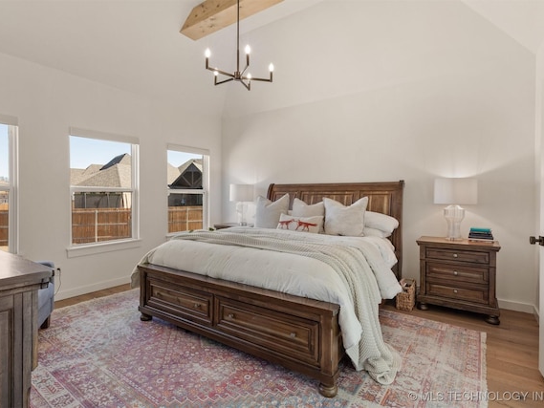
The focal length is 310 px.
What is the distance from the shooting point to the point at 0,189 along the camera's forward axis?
3.20 meters

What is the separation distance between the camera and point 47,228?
11.5 feet

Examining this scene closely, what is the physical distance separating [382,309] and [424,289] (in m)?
0.48

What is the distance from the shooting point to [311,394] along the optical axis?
1.88 m

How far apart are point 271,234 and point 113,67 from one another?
2.81m

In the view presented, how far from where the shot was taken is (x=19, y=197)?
3.26m

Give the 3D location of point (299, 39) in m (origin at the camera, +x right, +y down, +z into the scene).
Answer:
(0.35, -2.06, 3.90)

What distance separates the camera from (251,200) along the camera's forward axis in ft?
16.4

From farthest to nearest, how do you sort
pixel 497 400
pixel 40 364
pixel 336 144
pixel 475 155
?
1. pixel 336 144
2. pixel 475 155
3. pixel 40 364
4. pixel 497 400

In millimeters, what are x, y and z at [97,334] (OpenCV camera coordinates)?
(-1464, 1098, 2643)

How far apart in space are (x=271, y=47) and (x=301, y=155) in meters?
1.52

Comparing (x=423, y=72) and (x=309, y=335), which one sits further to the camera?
(x=423, y=72)

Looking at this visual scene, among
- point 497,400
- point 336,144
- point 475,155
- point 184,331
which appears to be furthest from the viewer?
point 336,144

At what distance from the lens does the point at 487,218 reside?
3354 millimetres

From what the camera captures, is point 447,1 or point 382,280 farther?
point 447,1

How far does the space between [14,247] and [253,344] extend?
110 inches

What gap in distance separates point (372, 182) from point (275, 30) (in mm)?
2288

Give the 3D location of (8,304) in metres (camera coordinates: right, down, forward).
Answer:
(-0.73, 0.28, 0.87)

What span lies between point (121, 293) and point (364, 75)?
402 centimetres

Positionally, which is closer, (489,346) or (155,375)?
(155,375)

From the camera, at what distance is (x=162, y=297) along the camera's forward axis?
2811mm

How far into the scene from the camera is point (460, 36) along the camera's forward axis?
3233 mm

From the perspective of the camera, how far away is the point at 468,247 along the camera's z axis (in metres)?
2.98
